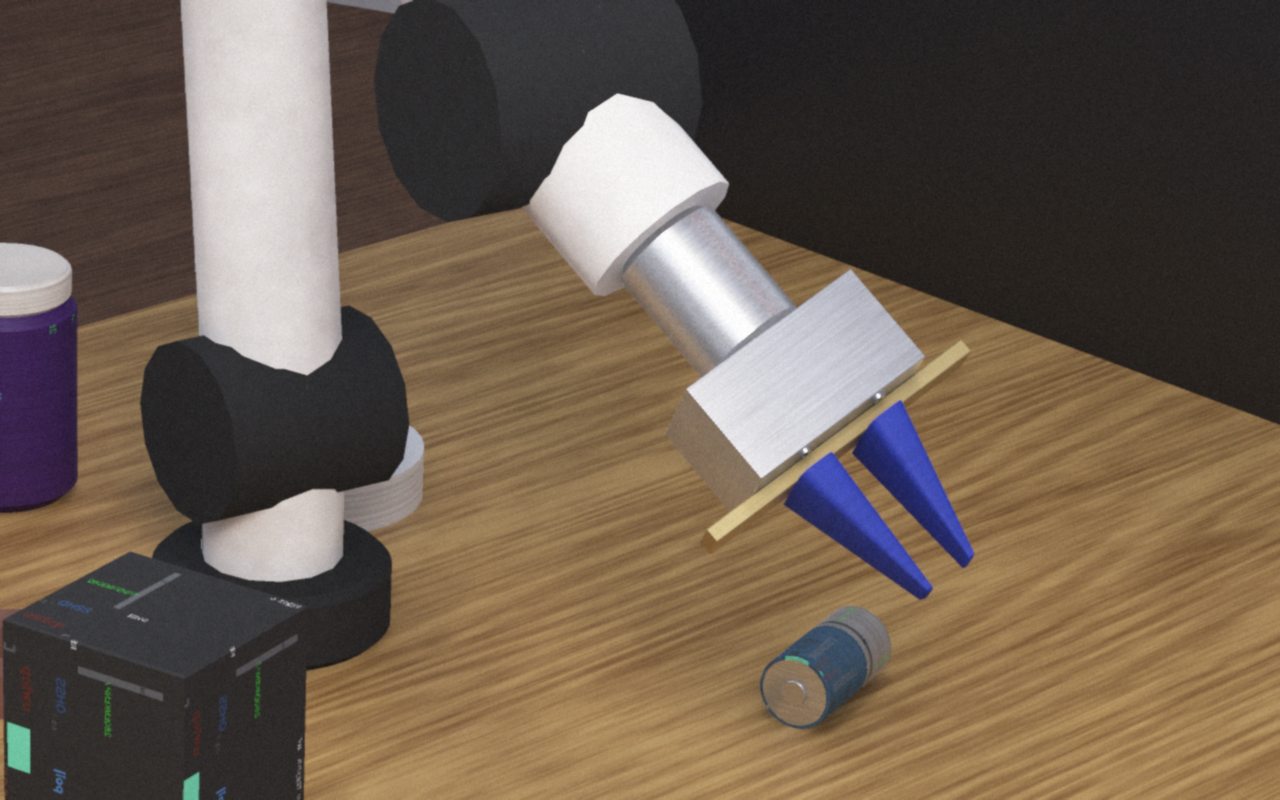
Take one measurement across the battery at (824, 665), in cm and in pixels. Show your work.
Actual size ≈ 3.2 cm
Edge pixels: (801, 637), (850, 696)
Apparent size = √((850 − 801)² + (696 − 637)²) = 77 px
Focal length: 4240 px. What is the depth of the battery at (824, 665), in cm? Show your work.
Distance from the camera = focal length × actual size ÷ apparent size = 4240 × 3.2 ÷ 77 = 176.2 cm
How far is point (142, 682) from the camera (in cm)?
137.7
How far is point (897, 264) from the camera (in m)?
2.299
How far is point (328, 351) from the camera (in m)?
1.800
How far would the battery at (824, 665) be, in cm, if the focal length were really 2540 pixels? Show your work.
Distance from the camera = focal length × actual size ÷ apparent size = 2540 × 3.2 ÷ 77 = 105.6 cm
